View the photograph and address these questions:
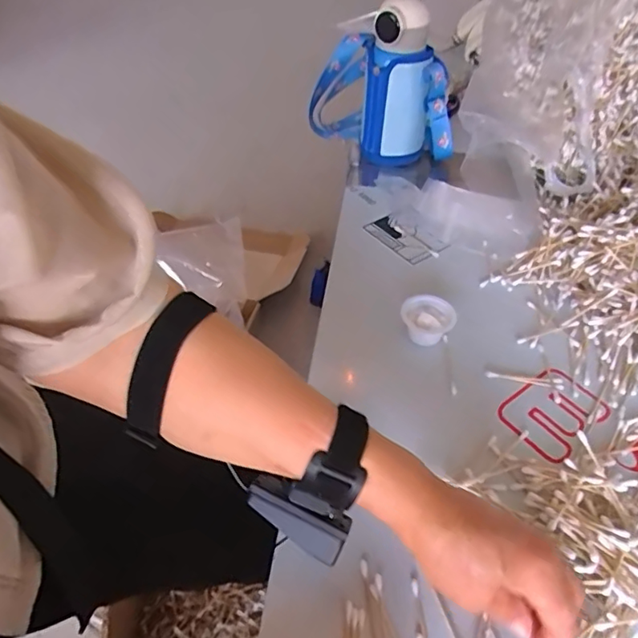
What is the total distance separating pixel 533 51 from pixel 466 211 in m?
0.245

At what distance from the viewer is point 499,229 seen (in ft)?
2.081

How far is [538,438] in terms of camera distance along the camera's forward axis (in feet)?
1.492

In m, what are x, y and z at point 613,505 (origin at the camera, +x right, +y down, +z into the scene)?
(0.225, 0.142, 0.396)

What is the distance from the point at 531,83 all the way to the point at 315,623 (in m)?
0.674

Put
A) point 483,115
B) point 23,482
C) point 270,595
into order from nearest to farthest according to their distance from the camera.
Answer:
point 23,482 < point 270,595 < point 483,115

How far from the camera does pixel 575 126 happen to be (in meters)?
0.637

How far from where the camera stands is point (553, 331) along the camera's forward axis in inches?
21.09

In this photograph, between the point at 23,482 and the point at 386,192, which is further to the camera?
the point at 386,192

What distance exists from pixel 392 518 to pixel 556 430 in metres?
0.217

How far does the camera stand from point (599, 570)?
365mm

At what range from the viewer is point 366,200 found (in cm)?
70.7

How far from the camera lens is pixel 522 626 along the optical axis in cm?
32.7

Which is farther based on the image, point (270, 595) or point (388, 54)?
point (388, 54)

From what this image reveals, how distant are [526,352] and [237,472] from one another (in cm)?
31.4

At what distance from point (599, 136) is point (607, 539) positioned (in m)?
0.477

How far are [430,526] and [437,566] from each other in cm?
2.5

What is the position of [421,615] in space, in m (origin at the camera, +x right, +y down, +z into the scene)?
(0.070, 0.201, 0.359)

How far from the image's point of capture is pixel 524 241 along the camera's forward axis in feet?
2.038

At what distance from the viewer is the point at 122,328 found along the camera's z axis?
0.281 metres

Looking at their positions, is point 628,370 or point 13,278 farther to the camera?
point 628,370

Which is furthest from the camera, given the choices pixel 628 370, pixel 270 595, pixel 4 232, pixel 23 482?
pixel 628 370

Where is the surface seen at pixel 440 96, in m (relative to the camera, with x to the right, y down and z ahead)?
(0.165, -0.300, 0.706)
